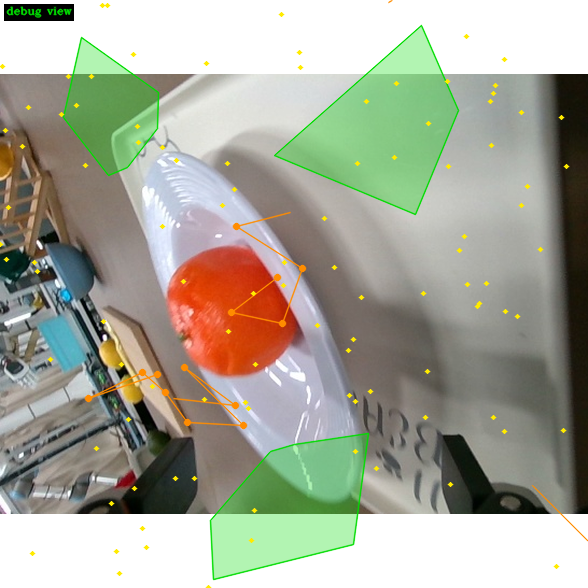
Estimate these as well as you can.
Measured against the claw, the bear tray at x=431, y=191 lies right.
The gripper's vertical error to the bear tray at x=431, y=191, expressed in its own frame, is 9.5 cm up.
